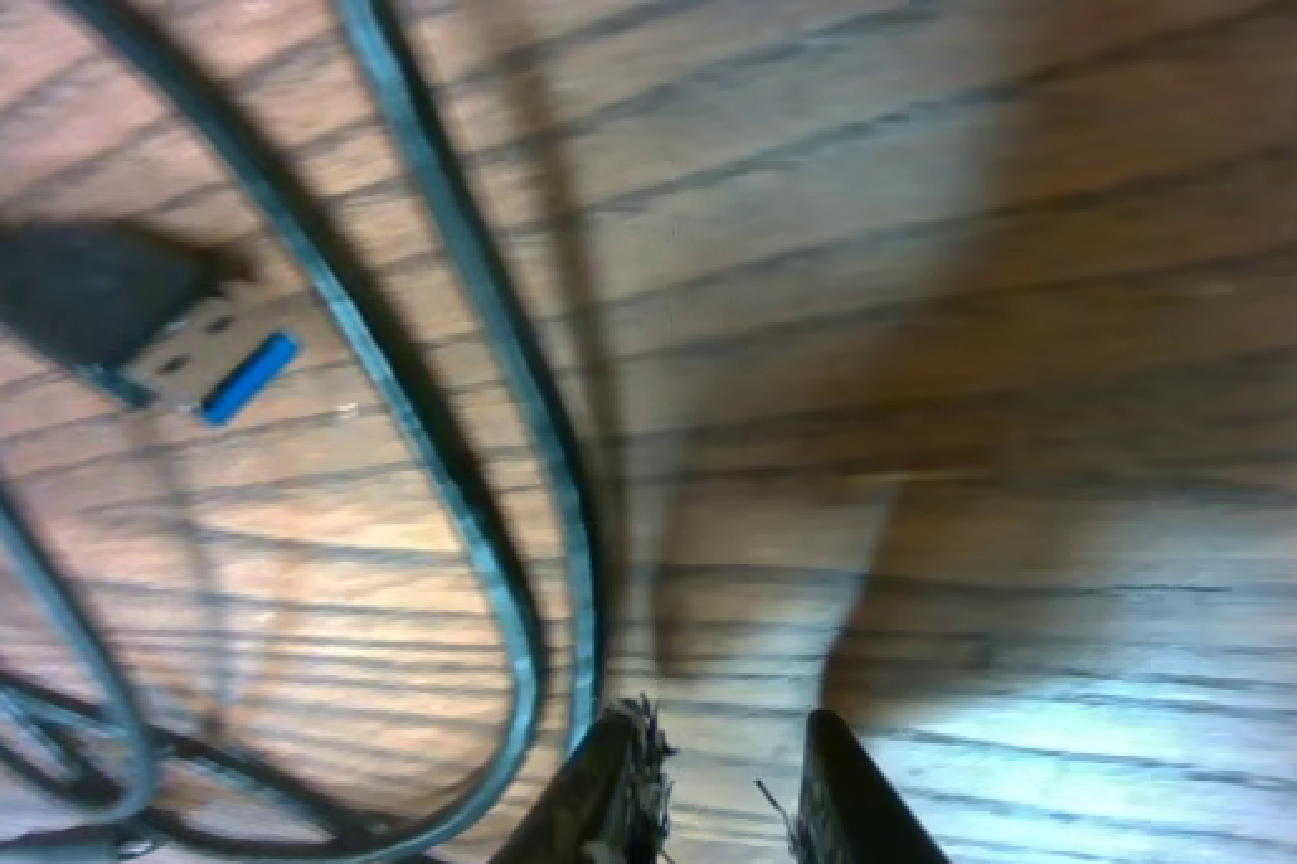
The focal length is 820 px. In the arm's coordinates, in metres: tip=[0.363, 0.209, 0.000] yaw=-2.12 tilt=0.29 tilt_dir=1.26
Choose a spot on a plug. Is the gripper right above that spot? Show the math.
Plug: at (112, 298)
Going straight down, the gripper lands at: (757, 701)
Error right in the image ~ -0.069 m
Error up in the image ~ 0.049 m
Image right, in the arm's axes = (cos(yaw), sin(yaw)) = (cos(-2.12), sin(-2.12)) = (-0.522, -0.853)
Image up, in the arm's axes = (-sin(yaw), cos(yaw)) = (0.853, -0.522)
Move = error right * image right + error up * image up = -0.069 * (-0.522, -0.853) + 0.049 * (0.853, -0.522) = (0.078, 0.033) m
Goal = tip + move = (0.363, 0.209) + (0.078, 0.033) = (0.441, 0.242) m
Distance to move = sqrt(0.078**2 + 0.033**2) = 0.085 m
Lined up (within 0.02 m)? 0.085 >= 0.02, so no
